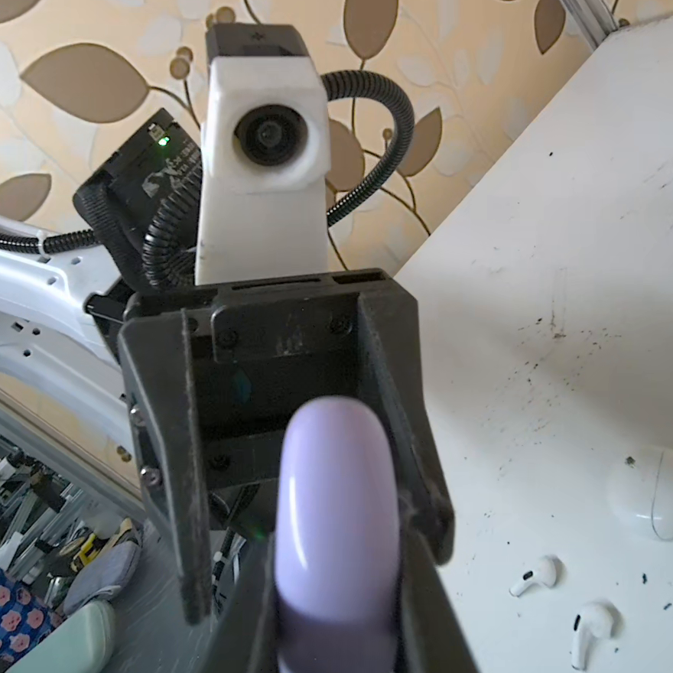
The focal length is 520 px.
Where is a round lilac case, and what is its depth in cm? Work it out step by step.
Pixel: (339, 565)
Edge pixels: (274, 555), (399, 555)
Size in the image = 399 - 274 = 125 px
Real size ≈ 1.9 cm
Distance from the camera = focal length × real size / size in the image = 520 × 1.9 / 125 = 7.9 cm
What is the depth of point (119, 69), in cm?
68.9
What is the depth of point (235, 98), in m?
0.136
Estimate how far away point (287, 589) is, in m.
0.077
